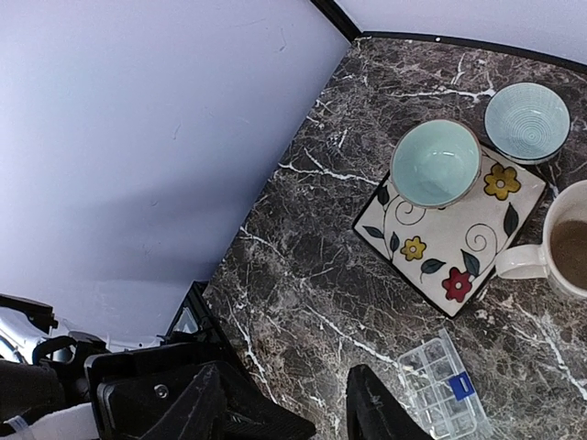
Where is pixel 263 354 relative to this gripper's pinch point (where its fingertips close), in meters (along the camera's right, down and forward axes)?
(-0.038, 0.186, 0.432)

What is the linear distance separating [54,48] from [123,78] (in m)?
0.144

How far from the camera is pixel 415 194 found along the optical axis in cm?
36.4

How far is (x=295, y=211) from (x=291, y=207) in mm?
16

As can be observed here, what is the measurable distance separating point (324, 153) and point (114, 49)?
17.14 inches

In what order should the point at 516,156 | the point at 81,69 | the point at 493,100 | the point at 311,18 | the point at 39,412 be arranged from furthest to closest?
the point at 311,18 → the point at 81,69 → the point at 493,100 → the point at 516,156 → the point at 39,412

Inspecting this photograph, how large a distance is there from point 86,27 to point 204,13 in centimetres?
22.1

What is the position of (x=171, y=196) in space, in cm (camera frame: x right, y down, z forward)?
(-23.4, -5.0, 62.3)

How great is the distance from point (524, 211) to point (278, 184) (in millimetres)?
459

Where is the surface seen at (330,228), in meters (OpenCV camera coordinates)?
(0.075, 0.013, 0.514)

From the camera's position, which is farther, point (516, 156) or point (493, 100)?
point (493, 100)

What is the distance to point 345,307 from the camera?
449 millimetres

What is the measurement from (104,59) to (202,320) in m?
0.578

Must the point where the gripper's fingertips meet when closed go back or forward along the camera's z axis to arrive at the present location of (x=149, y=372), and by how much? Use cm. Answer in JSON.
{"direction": "forward", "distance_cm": 2.5}

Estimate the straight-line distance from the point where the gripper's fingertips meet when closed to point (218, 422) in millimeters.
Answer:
27

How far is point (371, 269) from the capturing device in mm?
440

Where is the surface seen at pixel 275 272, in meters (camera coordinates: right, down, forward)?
(-0.017, 0.095, 0.571)

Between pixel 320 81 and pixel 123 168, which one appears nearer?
pixel 123 168

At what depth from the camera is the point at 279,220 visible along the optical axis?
609 millimetres

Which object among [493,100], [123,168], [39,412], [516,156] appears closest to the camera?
[39,412]

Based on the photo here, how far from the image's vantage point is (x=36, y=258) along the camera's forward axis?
50.3 centimetres

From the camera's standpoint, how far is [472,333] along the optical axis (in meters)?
0.312

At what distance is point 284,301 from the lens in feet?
1.752

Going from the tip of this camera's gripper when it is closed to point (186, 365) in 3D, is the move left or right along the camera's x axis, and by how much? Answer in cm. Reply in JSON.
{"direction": "left", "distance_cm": 4.7}

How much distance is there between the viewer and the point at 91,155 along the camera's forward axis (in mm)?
498

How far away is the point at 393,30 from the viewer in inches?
21.92

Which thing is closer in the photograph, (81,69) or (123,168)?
(81,69)
